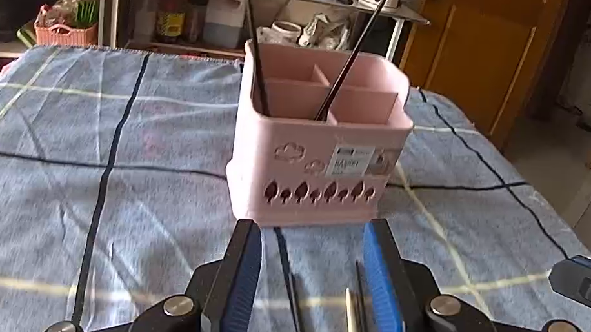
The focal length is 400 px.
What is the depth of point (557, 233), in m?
0.427
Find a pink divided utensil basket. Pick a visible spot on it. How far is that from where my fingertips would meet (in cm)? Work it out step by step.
Where the fingertips would meet: at (314, 231), depth ≈ 13.1 cm
Pink divided utensil basket: at (296, 169), depth ≈ 33.7 cm
Forward = object depth − fingertip depth = 33.7 − 13.1 = 20.6 cm
Right of the fingertips ≈ -1.6 cm
Down from the fingertips ≈ 0.1 cm
Distance = √(forward² + right² + down²) = √(20.6² + (-1.6)² + 0.1²) = 20.7 cm
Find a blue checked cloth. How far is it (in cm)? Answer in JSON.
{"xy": [35, 169], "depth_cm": 31.9}
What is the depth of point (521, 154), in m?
2.390
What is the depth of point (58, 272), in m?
0.239
